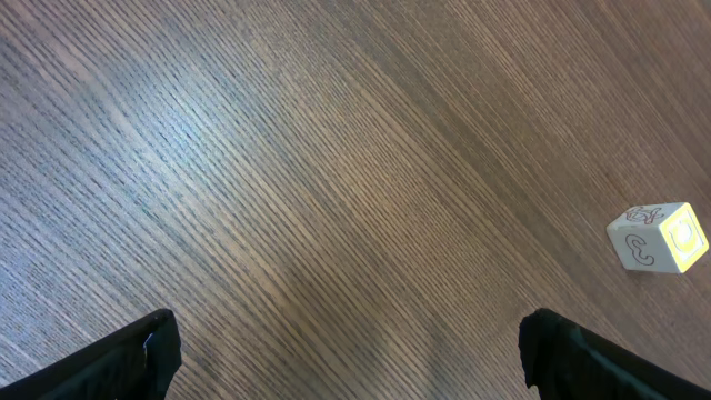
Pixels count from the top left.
**Relative to the gripper, how far over to the left or right is the cube (metres)? Round it. Reply in plain English.**
0.16 metres to the right, more or less.

**Given the gripper's current pointing direction, how far ahead of the fingertips is the cube (metres)? Round it. Reply in plain English.**
Roughly 0.10 metres.

